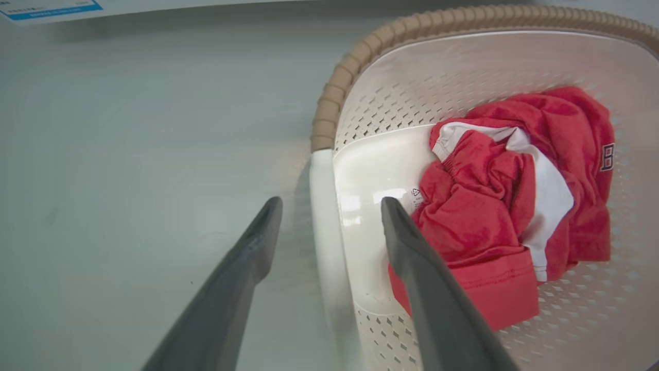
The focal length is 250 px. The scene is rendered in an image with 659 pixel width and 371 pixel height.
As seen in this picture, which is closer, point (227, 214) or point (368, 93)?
point (368, 93)

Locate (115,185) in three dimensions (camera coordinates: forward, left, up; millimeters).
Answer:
(227, 199, 11)

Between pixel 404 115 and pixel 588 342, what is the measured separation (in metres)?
0.240

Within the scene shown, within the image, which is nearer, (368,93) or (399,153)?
(368,93)

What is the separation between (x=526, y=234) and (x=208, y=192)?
29.3 centimetres

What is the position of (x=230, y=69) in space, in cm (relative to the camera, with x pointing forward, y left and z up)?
(25.8, 10.3, 13.3)

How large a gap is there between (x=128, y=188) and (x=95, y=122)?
0.229 feet

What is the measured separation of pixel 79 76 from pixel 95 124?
5.0 centimetres

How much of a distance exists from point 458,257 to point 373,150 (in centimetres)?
12.6

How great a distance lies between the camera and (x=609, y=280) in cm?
21.9

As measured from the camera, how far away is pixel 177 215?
23.5 cm

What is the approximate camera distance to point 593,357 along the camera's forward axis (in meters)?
0.177

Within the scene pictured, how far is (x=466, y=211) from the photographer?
215 millimetres

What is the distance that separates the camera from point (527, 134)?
22.3 cm

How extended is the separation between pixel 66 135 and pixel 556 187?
427mm

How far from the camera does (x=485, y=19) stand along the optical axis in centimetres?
14.0

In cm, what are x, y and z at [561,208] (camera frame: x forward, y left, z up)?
(19.9, -18.8, -0.9)

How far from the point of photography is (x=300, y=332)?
0.780 feet

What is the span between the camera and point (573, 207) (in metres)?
0.201

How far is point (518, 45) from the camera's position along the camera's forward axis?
16.9cm
